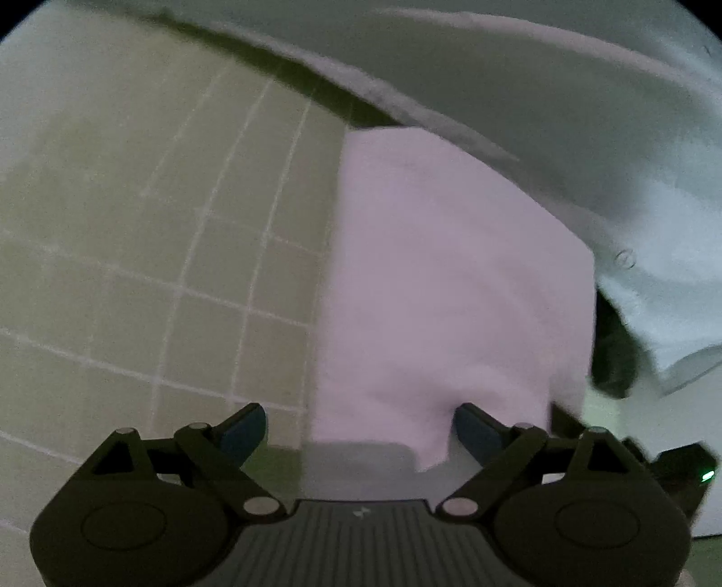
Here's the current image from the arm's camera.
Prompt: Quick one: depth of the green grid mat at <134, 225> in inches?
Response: approximately 4.5 inches

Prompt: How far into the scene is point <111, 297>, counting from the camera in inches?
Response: approximately 4.1 inches

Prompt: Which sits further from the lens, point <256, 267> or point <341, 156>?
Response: point <341, 156>

